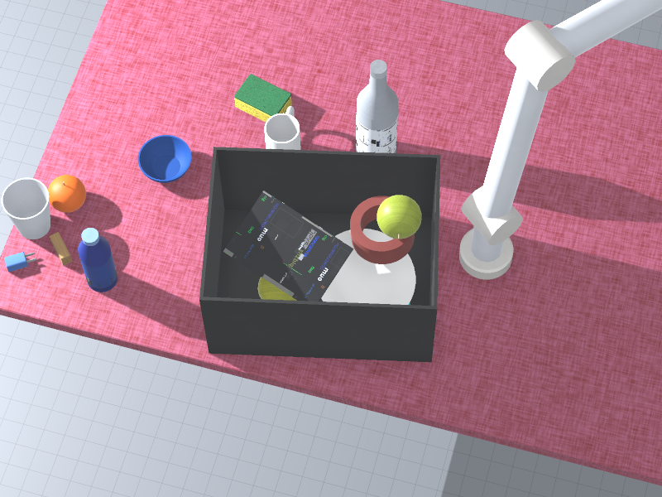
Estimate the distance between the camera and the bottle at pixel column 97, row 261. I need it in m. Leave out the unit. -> 3.02
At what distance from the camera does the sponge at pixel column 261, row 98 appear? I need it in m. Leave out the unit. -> 3.27
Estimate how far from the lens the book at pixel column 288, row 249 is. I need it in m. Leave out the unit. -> 2.98
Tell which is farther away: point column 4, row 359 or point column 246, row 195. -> point column 4, row 359
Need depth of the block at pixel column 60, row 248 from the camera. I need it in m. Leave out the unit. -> 3.14
